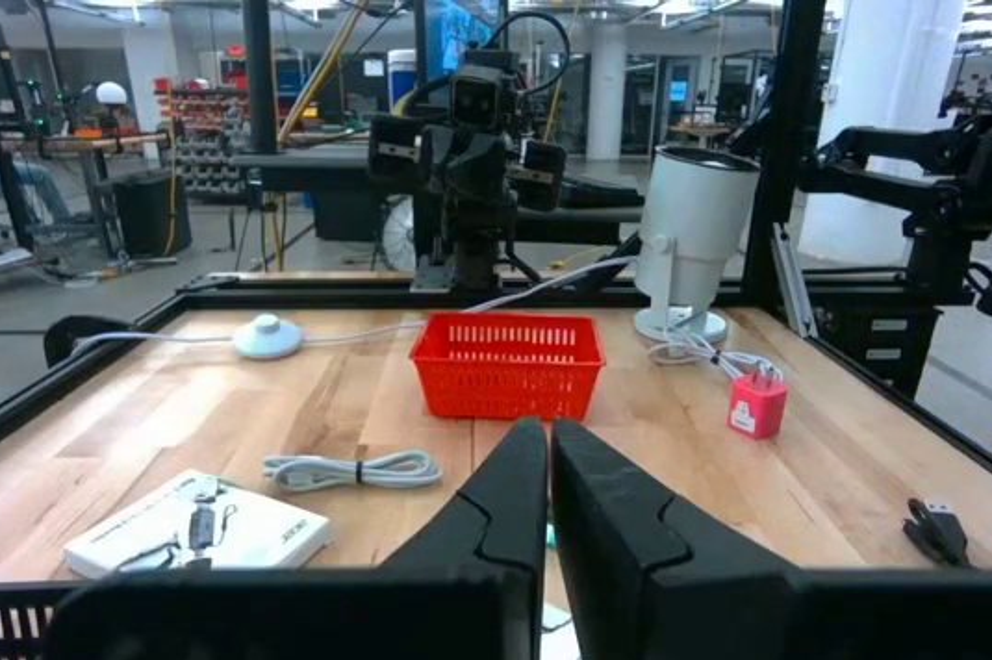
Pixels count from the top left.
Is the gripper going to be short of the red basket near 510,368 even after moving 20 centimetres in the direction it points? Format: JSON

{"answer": true}

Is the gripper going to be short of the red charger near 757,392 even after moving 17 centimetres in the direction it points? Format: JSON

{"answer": true}

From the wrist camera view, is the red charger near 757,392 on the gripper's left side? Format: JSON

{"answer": false}

